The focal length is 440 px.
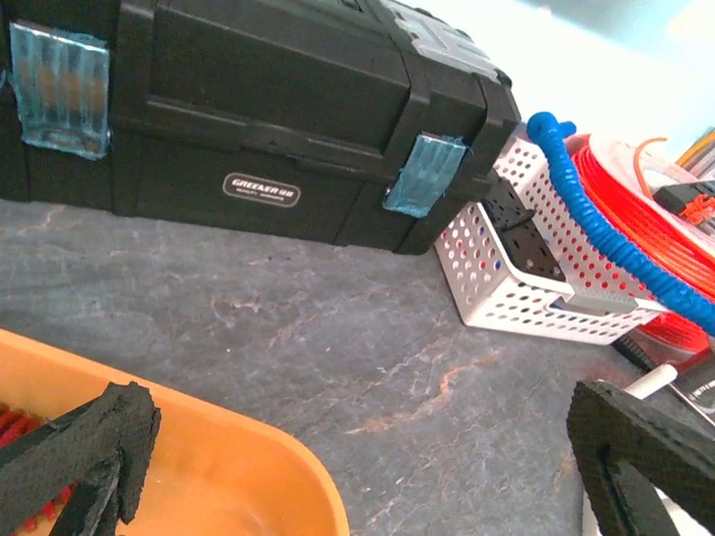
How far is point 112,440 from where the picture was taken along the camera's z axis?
0.081 metres

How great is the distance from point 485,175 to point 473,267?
0.280 feet

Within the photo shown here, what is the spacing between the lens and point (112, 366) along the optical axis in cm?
26.5

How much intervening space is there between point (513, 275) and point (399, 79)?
0.177 m

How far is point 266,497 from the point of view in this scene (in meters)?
0.227

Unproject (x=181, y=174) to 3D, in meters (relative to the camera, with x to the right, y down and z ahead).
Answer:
(-0.134, -0.072, 0.317)

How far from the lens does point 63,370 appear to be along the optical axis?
198mm

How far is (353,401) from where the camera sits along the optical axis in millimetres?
313

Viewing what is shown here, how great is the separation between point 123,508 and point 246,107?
0.860 feet

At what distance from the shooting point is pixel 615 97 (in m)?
0.625

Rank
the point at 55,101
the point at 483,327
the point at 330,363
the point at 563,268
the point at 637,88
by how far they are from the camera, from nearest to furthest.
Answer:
the point at 55,101 < the point at 330,363 < the point at 483,327 < the point at 563,268 < the point at 637,88

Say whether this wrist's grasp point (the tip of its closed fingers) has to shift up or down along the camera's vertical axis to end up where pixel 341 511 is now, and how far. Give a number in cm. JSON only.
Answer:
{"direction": "down", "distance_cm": 7.2}

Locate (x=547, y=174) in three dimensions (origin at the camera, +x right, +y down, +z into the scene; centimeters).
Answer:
(26.0, -13.9, 61.4)

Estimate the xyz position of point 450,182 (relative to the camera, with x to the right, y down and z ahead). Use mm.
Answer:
(74, -78, 373)

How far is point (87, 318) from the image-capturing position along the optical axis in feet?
0.920

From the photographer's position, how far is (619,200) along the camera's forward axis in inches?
20.01

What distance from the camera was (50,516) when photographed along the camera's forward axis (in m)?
0.197

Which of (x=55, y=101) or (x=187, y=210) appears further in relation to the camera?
(x=187, y=210)

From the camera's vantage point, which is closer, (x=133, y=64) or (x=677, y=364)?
(x=133, y=64)

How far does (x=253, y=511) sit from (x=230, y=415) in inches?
2.60

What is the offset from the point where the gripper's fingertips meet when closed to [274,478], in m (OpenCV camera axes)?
(-0.046, 0.070, 0.122)

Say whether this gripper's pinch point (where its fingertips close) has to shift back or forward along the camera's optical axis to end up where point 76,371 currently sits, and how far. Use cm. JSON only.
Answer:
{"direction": "forward", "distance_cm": 10.2}

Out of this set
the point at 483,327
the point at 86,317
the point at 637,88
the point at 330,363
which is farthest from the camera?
the point at 637,88

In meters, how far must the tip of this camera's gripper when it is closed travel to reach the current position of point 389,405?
0.237

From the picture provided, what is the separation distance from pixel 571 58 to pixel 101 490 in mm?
665

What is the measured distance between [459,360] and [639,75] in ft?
1.704
